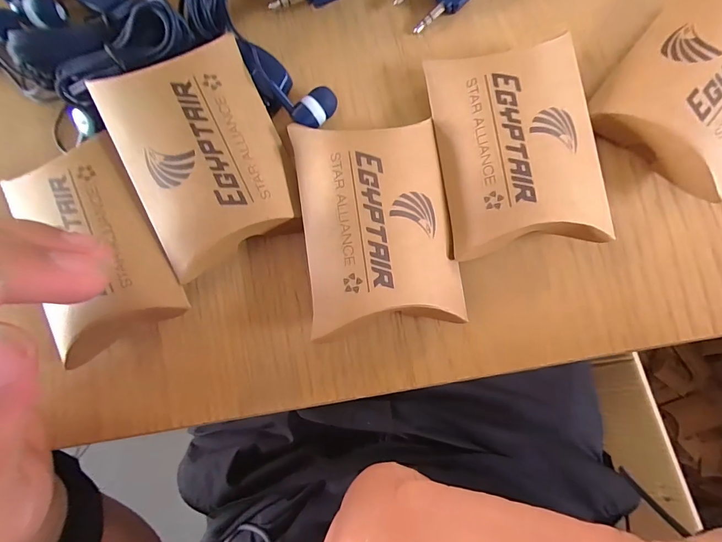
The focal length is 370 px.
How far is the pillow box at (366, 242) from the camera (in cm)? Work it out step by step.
Endpoints: (293, 124), (317, 339)
Real size: about 7.8 cm
Size in the image = sqrt((317 - 293)^2 + (339 - 124)^2) = 216 px
Distance = focal length * real size / size in the image = 370 * 7.8 / 216 = 13.4 cm
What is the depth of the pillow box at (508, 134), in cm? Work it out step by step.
Endpoints: (564, 33), (598, 241)
Real size: about 7.7 cm
Size in the image = sqrt((598 - 564)^2 + (241 - 33)^2) = 211 px
Distance = focal length * real size / size in the image = 370 * 7.7 / 211 = 13.5 cm
